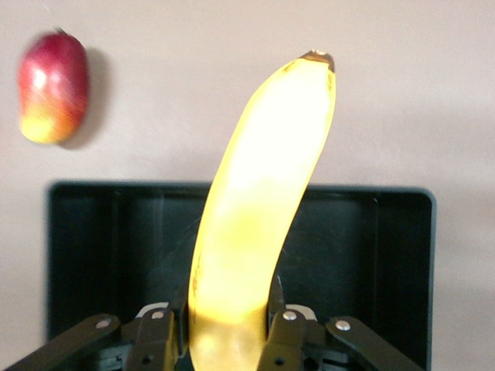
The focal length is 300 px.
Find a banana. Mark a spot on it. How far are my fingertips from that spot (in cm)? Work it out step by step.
Where the fingertips would meet: at (231, 302), depth ≈ 16.4 cm
Banana: at (279, 137), depth ≈ 10.7 cm
Forward = object depth - fingertip depth = 10.7 - 16.4 = -5.7 cm
Right of the fingertips ≈ 2.1 cm
Down from the fingertips ≈ -8.1 cm
Distance = √(forward² + right² + down²) = √((-5.7)² + 2.1² + (-8.1)²) = 10.1 cm
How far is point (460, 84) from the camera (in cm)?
32.5
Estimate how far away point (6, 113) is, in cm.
36.3
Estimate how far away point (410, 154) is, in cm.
32.9
